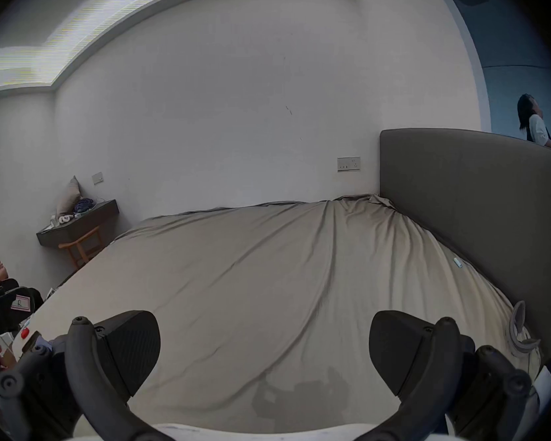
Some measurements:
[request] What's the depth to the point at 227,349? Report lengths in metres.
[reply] ~0.37 m.
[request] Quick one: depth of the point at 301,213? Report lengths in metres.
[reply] ~1.15 m.
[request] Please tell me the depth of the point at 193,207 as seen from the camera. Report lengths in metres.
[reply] ~1.38 m.
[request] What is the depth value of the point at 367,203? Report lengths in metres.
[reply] ~1.21 m.
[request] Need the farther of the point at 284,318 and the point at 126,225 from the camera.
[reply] The point at 126,225.
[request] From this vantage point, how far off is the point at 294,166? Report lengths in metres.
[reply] ~1.26 m.
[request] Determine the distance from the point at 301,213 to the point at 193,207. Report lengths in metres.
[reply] ~0.83 m.
